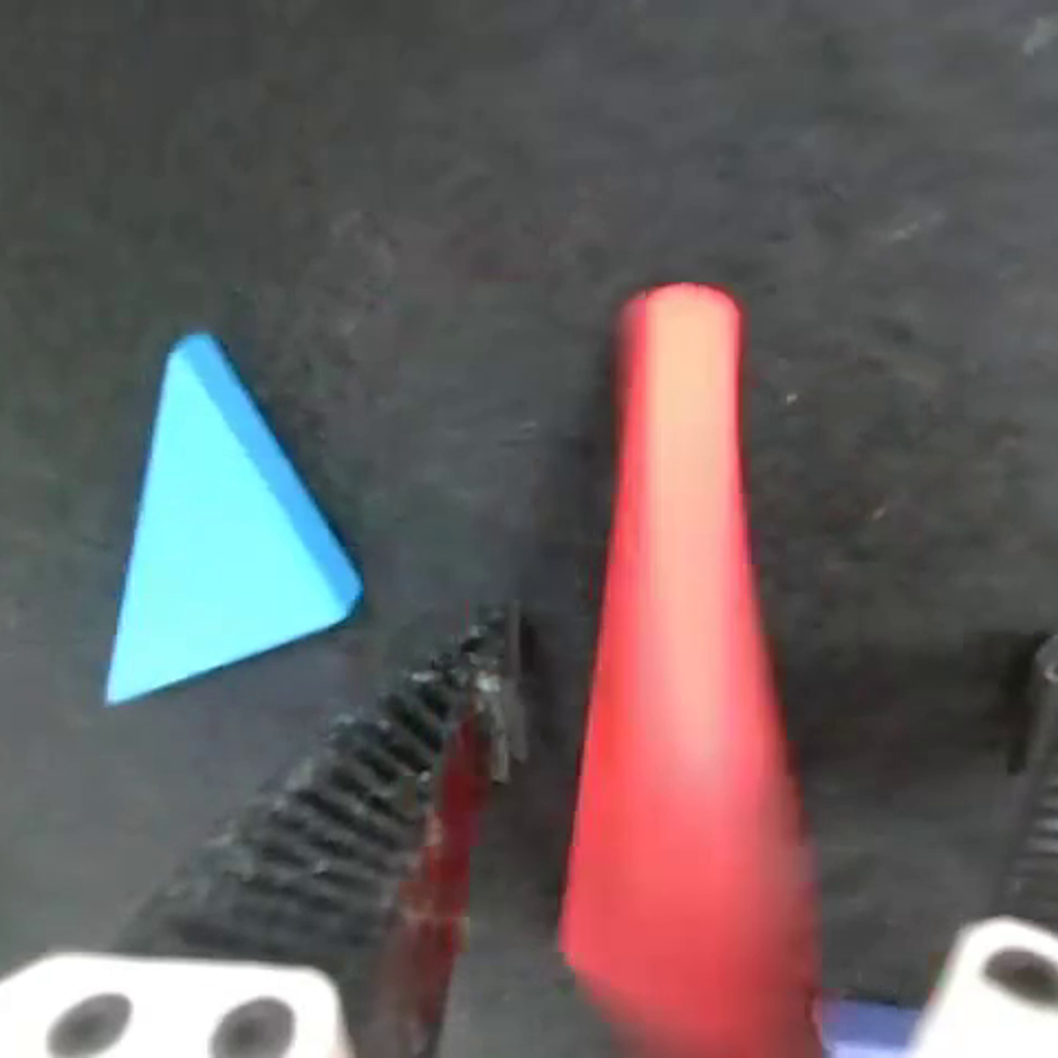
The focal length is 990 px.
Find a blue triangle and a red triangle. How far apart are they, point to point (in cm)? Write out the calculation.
Blue triangle: at (214, 538), depth: about 12.0 cm
Red triangle: at (679, 686), depth: about 10.8 cm
Difference in the image plane: about 5.8 cm
Depth difference = 12.0 - 10.8 = 1.2 cm
Distance = sqrt(difference in the image plane^2 + depth difference^2) = sqrt(5.8^2 + 1.2^2) = 5.9 cm
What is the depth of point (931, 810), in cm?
12.3
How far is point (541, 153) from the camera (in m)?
0.095
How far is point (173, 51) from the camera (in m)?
0.097
